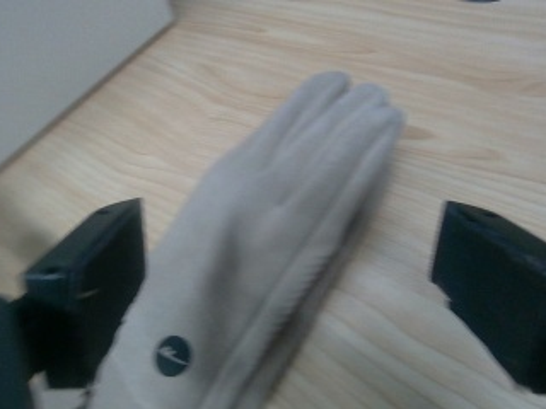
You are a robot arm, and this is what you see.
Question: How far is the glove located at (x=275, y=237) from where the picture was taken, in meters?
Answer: Approx. 0.180 m

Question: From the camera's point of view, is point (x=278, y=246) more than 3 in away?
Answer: Yep

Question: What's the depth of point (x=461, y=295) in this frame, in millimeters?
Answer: Approx. 87 mm

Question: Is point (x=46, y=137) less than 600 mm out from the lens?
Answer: Yep

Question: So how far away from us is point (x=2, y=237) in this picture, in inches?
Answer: Approx. 9.3 in

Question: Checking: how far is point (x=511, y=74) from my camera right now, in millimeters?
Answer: Approx. 242 mm

